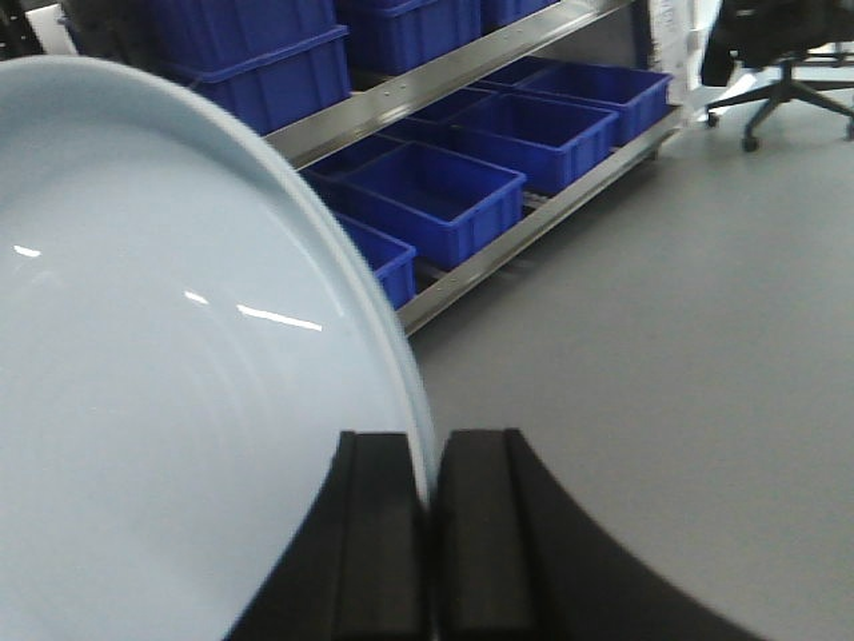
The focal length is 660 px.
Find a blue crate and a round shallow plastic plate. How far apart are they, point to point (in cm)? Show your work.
Blue crate: at (550, 150), depth ≈ 233.1 cm
Round shallow plastic plate: at (200, 330), depth ≈ 17.2 cm
Gap in the image plane ≈ 72.3 cm
Depth gap = 233.1 - 17.2 = 215.9 cm
Straight-line distance = √(gap in the image plane² + depth gap²) = √(72.3² + 215.9²) = 227.7 cm
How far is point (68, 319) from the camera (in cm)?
18.2
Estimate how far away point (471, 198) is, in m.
2.370
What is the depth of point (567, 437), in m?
1.498
